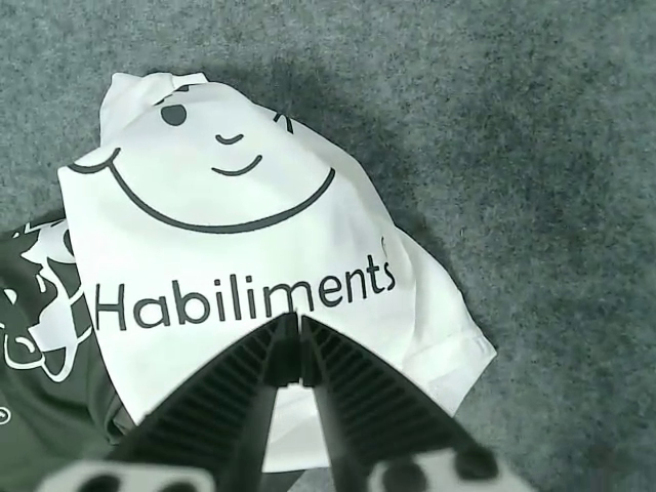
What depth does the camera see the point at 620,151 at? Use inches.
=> 10.1 in
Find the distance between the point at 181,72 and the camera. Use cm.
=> 28.7 cm
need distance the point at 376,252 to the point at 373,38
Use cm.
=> 13.9 cm
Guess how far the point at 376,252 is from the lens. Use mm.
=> 210 mm
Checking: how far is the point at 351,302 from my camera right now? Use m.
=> 0.197 m
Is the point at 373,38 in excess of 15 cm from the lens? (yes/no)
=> yes
